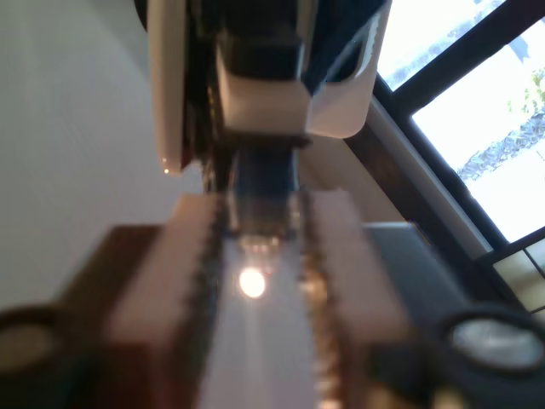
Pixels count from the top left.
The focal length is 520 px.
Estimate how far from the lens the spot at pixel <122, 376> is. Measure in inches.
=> Approximately 3.0 inches
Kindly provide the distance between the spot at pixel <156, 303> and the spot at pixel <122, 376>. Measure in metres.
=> Approximately 0.013 metres
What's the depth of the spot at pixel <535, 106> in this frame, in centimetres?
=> Approximately 262.7 centimetres
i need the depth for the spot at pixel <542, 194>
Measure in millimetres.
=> Approximately 2287 millimetres
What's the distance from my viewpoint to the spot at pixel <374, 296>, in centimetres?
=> Approximately 8.6 centimetres
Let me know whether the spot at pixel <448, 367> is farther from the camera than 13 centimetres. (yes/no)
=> No
